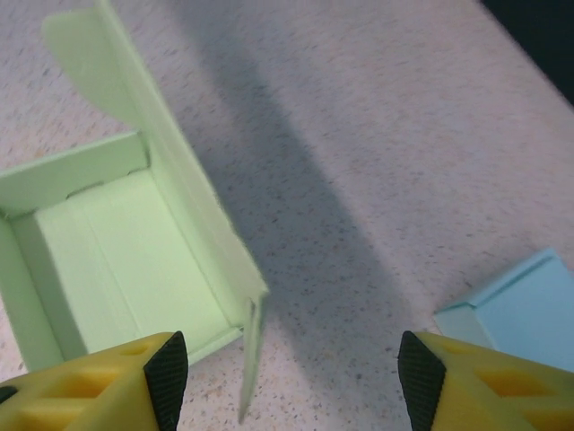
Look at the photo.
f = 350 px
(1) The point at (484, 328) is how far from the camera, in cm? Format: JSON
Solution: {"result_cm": 24.3}
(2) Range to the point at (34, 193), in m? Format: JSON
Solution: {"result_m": 0.233}
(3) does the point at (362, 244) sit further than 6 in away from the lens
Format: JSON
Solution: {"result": true}
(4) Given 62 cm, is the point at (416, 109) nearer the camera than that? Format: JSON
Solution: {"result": true}
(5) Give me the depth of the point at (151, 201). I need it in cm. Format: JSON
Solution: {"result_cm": 26.5}
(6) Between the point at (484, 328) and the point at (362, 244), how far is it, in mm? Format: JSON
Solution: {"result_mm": 105}
